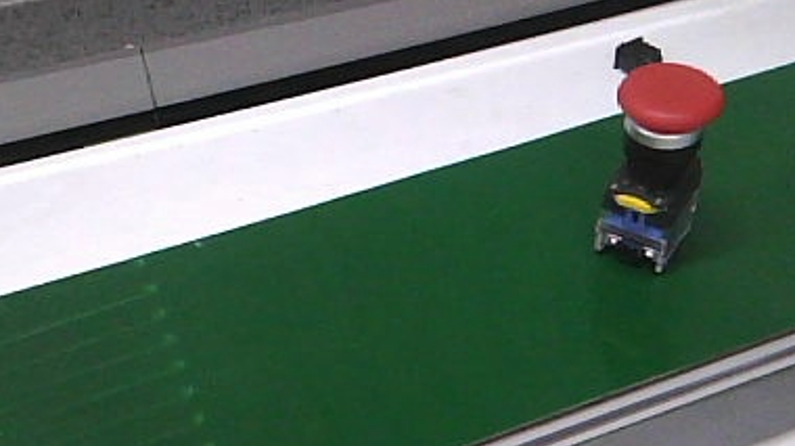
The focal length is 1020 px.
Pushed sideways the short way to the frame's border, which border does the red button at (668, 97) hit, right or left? right
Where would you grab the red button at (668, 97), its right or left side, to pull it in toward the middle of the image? left
